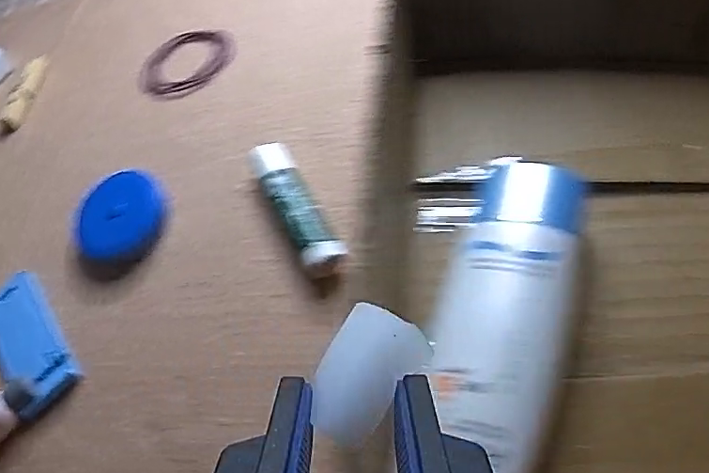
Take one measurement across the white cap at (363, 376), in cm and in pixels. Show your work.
True span ≈ 3.0 cm
Opposite edges: (323, 436), (402, 319)
Span in the image = √((402 - 323)² + (436 - 319)²) = 141 px
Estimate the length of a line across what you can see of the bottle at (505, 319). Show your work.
True span ≈ 4.8 cm
Opposite edges: (435, 302), (571, 336)
Span in the image = √((571 - 435)² + (336 - 302)²) = 140 px
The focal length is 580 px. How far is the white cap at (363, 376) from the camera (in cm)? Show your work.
Distance = focal length × true span / span in the image = 580 × 3.0 / 141 = 12.3 cm
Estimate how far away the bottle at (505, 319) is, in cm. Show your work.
Distance = focal length × true span / span in the image = 580 × 4.8 / 140 = 19.9 cm
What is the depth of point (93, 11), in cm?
39.1
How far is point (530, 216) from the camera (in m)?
0.202
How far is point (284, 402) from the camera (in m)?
0.112
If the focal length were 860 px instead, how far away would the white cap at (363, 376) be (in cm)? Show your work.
Distance = focal length × true span / span in the image = 860 × 3.0 / 141 = 18.3 cm
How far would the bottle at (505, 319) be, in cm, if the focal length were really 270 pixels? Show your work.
Distance = focal length × true span / span in the image = 270 × 4.8 / 140 = 9.3 cm
